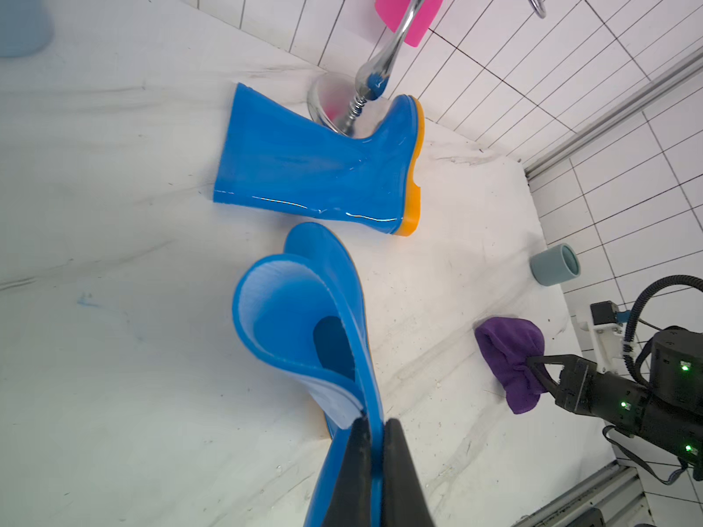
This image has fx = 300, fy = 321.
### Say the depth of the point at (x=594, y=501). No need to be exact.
505 millimeters

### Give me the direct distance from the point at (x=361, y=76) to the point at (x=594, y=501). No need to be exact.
779 millimeters

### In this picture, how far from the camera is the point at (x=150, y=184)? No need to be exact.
321 millimeters

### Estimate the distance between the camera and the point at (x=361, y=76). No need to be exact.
431 millimeters

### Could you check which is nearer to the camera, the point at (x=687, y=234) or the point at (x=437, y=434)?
the point at (x=437, y=434)

